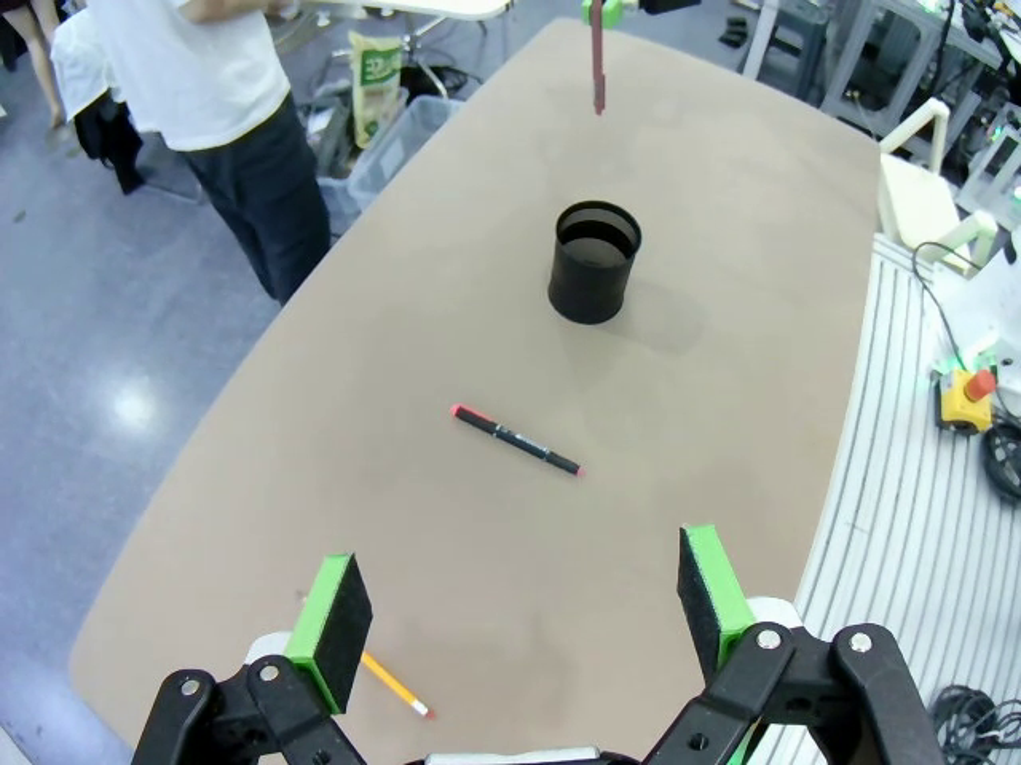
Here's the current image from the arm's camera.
Q: Let me know the length of the pen holder at (597, 231). Use cm. Leave out the unit.
A: 12.5
Q: Tell me how far it is between the black pen at (458, 410) and the yellow pencil at (412, 702). Use cm. Leave out the unit.
A: 27.0
Q: how wide would u say the pen holder at (597, 231) is
Use cm. Leave out the unit.
A: 7.4
